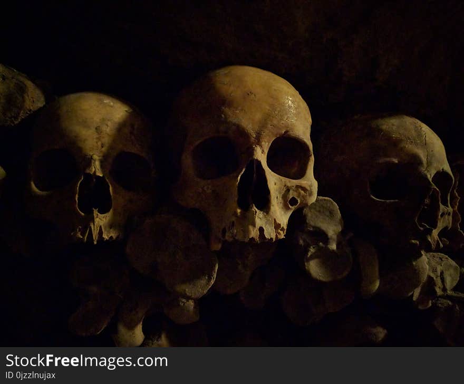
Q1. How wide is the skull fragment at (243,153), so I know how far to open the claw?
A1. approximately 4.8in

